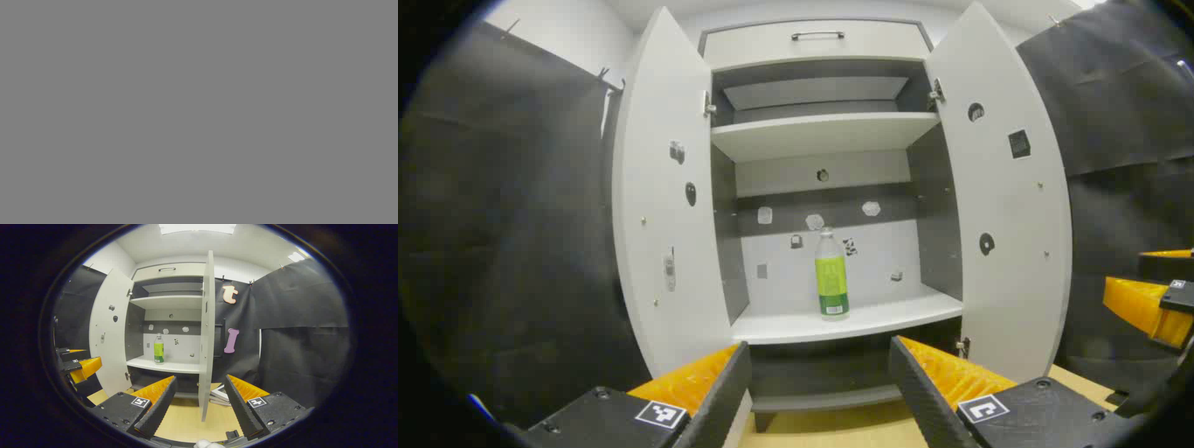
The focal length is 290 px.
* **camera depth of the white cabinet at <822, 137> (cm):** 58.5
* **the spot at <749, 52> depth from viewpoint (cm):** 46.6
* **range to the spot at <704, 26> (cm):** 131.4
* **distance from camera to the spot at <760, 113> (cm):** 71.8
* **camera depth of the spot at <1011, 345> (cm):** 27.9
